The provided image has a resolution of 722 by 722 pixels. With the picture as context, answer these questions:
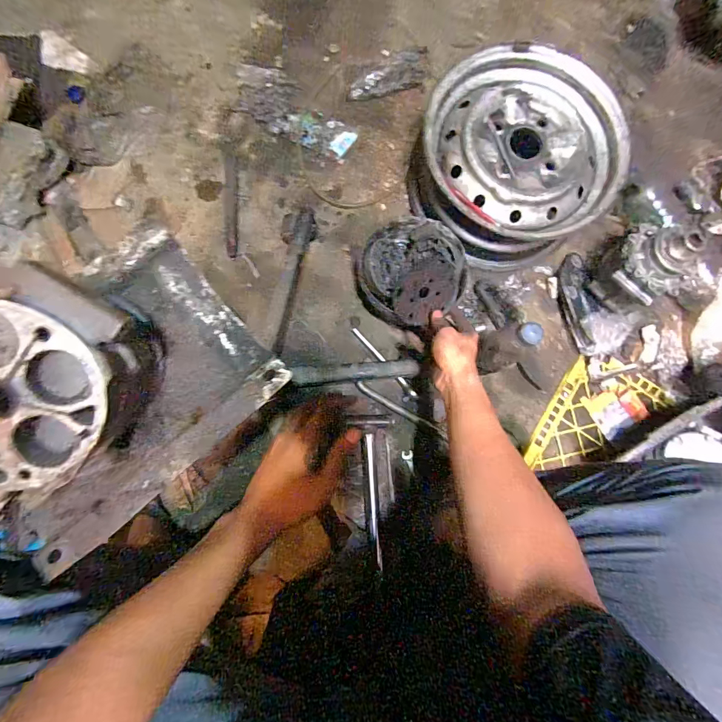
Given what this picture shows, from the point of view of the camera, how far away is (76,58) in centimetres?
75.6

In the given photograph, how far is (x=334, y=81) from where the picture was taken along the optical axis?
2.567 ft

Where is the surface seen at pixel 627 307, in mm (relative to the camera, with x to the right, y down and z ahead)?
(514, -104, 747)

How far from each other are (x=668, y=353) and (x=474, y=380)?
531mm

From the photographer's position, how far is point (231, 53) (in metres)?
0.777

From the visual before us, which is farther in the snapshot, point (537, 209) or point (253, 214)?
point (253, 214)

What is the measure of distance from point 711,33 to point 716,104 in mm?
135

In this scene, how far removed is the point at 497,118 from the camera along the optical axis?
0.660 metres

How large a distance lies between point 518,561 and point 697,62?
1.052m

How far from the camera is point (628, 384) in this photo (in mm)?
747

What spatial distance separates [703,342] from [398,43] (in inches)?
32.86

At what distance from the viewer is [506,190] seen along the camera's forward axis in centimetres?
63.3

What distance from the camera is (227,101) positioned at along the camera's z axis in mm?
771

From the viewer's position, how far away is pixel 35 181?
0.673m

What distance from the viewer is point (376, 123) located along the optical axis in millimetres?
781

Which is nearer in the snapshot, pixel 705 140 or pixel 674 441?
pixel 674 441

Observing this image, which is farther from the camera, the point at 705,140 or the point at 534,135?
the point at 705,140

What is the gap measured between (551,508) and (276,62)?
0.919 meters

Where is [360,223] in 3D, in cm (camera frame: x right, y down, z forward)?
(-0.1, -27.3, 76.8)

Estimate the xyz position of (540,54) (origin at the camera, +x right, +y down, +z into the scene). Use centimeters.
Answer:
(30.8, -52.5, 66.2)

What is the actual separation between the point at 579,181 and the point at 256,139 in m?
0.602
